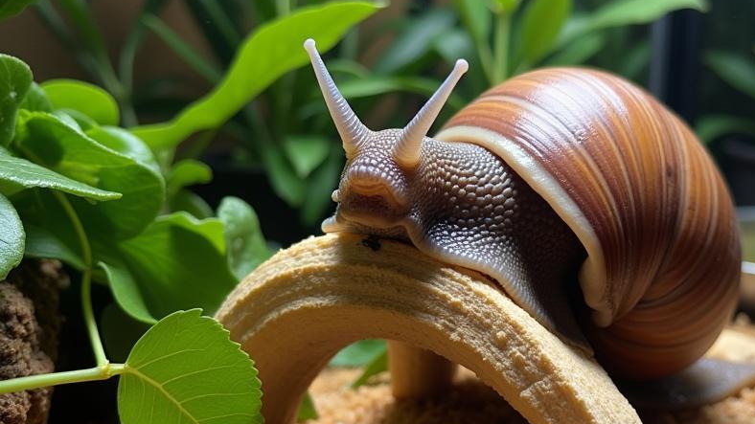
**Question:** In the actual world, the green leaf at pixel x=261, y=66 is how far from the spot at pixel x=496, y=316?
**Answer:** 12.8 centimetres

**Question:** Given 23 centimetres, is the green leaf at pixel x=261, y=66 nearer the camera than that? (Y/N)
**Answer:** N

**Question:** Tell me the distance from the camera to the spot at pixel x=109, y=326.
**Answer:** 39.6 centimetres

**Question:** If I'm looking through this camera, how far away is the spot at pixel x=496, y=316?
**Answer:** 34.9 centimetres

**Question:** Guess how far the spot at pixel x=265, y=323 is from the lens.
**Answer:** 36.5 centimetres

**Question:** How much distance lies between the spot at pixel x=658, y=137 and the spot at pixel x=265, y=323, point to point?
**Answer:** 11.3 centimetres

